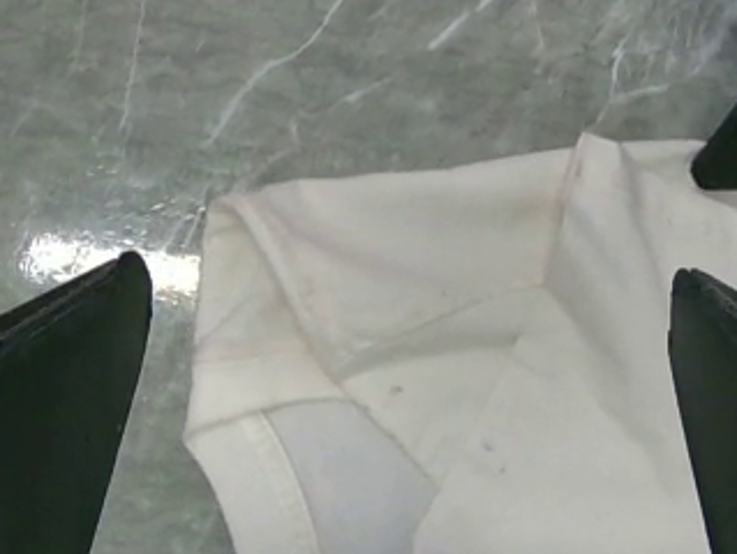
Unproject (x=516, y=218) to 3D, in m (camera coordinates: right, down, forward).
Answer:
(0.062, -0.025, 0.376)

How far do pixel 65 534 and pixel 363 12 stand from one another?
299 millimetres

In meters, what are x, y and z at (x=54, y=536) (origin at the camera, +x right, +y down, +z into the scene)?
(-0.040, 0.033, 0.122)

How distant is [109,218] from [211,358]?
0.068 m

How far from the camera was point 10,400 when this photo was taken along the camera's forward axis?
0.108 metres

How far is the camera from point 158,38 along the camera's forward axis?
0.373 m

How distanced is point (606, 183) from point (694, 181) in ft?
0.132

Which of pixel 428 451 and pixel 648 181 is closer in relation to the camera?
pixel 428 451

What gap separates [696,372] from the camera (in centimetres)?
13.3

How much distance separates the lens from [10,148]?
0.362 meters

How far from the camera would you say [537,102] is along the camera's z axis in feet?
1.264

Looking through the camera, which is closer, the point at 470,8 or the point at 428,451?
the point at 428,451

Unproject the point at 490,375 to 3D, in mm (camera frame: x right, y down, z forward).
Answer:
(49, 39, 366)

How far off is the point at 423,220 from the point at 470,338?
0.051 metres

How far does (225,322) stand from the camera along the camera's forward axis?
0.359 m

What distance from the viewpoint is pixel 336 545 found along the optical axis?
1.154 feet

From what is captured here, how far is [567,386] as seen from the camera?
368 millimetres

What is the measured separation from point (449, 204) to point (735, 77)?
0.149 m

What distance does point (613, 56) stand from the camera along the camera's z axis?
1.285ft

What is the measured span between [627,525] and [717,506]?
254mm

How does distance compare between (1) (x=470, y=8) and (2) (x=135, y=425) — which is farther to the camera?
(1) (x=470, y=8)
